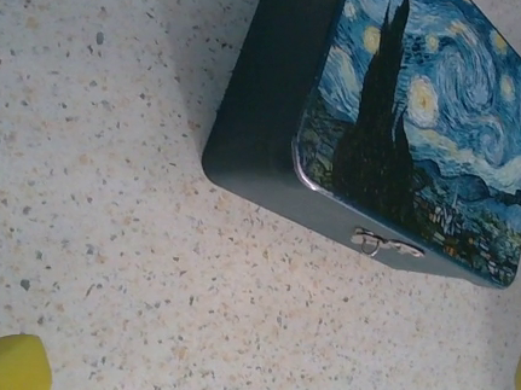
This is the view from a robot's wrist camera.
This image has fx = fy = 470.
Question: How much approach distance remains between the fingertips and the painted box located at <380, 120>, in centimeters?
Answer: 11.9cm

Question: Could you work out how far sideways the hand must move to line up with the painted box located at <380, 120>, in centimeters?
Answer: right by 4.0cm

